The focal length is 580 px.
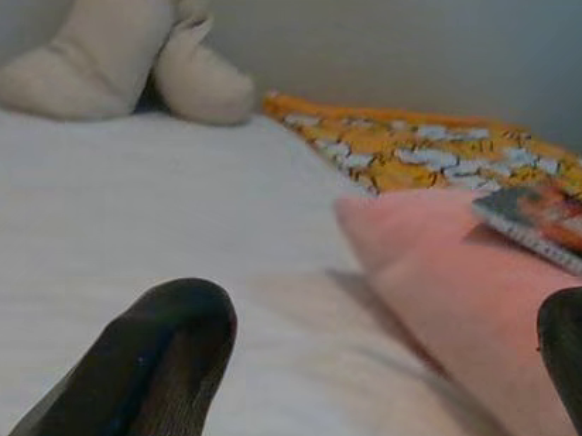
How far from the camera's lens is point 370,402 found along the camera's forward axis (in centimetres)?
42.3

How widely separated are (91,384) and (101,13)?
1.146 meters

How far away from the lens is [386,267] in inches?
20.13

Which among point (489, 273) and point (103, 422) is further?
point (489, 273)

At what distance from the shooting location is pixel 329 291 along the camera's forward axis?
0.587 meters

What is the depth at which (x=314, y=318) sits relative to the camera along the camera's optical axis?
0.531 meters

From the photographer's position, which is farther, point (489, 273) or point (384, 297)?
point (384, 297)

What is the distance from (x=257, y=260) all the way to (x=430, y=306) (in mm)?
241

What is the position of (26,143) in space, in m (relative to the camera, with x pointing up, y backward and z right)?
(0.111, -0.908, -0.396)

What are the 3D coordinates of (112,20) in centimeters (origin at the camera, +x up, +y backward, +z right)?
(35.7, -109.5, -32.1)

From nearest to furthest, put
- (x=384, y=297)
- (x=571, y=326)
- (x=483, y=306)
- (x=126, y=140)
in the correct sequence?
(x=571, y=326)
(x=483, y=306)
(x=384, y=297)
(x=126, y=140)

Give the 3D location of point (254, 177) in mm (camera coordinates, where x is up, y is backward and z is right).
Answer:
(62, -915, -55)

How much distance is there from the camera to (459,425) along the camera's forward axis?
1.344 ft

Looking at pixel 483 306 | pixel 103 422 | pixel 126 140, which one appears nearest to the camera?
pixel 103 422

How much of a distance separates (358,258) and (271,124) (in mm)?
759

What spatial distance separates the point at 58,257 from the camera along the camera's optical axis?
58.9cm

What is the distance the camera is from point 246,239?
0.689 metres

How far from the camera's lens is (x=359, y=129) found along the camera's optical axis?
1304 millimetres

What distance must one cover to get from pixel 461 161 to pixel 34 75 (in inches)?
31.86

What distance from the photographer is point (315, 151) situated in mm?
1108

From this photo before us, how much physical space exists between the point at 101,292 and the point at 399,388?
0.919ft

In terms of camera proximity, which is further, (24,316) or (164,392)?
(24,316)

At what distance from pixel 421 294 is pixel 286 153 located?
642mm
